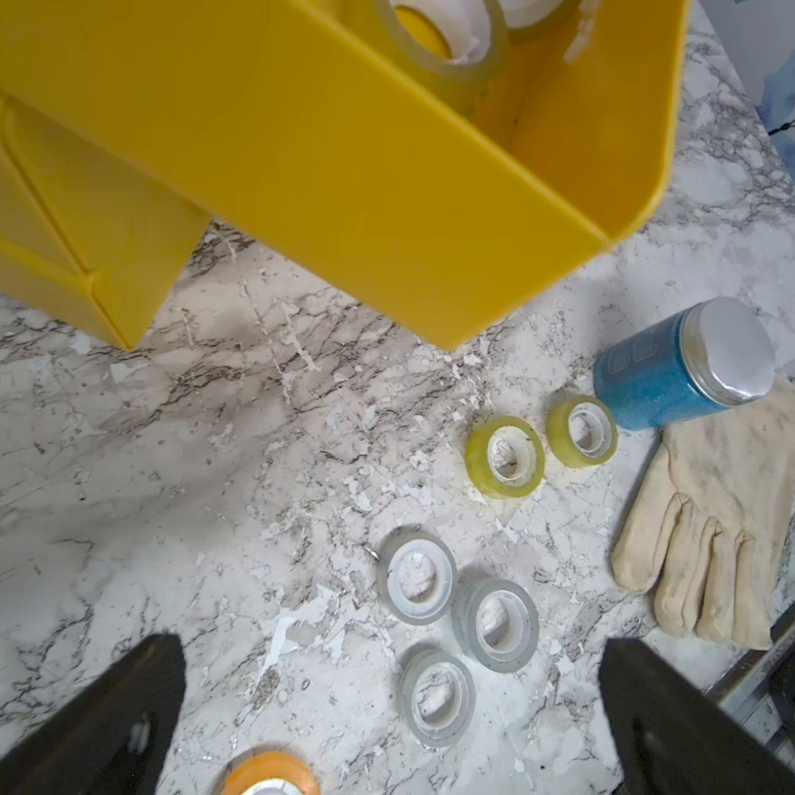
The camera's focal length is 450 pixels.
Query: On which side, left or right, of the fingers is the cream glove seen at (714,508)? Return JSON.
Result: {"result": "right"}
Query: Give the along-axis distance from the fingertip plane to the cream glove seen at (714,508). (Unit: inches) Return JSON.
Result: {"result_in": 7.9}
